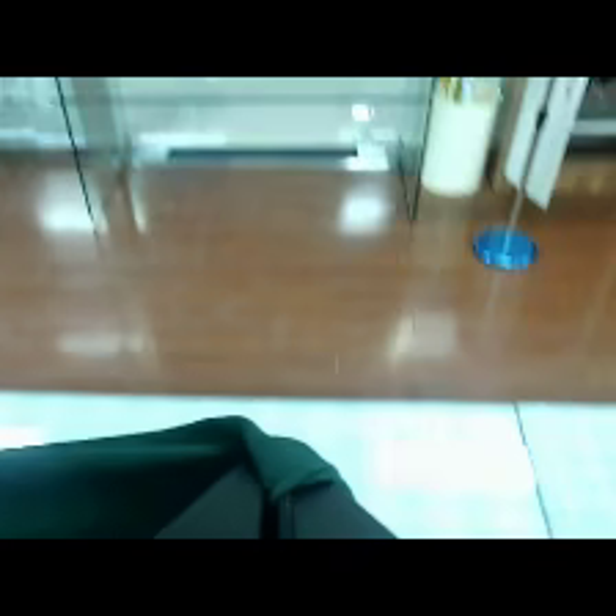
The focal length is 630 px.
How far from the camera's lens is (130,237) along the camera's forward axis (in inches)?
47.78

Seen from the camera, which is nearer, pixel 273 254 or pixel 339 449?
pixel 339 449

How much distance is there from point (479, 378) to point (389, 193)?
0.52 meters

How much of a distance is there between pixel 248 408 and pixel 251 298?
24.4cm

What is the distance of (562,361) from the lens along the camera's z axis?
3.130 feet

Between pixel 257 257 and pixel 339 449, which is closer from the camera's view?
pixel 339 449

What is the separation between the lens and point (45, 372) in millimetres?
967

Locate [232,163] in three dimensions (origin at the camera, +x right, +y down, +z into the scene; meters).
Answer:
(-0.078, -0.399, 1.406)

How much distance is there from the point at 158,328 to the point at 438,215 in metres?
0.60

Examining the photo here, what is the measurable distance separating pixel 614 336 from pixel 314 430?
0.51 meters

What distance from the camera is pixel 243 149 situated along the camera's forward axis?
1448 mm

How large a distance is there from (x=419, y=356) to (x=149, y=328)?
1.422 feet

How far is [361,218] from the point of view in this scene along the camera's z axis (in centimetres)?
124.2

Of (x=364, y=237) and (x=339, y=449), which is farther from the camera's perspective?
(x=364, y=237)

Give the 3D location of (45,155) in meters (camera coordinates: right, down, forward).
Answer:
(-0.510, -0.430, 1.451)

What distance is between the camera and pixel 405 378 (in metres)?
0.94

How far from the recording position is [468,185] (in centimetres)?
130.0

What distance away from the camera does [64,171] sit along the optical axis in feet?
4.57

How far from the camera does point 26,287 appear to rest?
111.6 centimetres

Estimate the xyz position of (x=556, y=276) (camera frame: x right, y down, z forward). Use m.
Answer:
(0.503, -0.115, 1.098)

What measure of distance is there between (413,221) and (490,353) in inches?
14.56
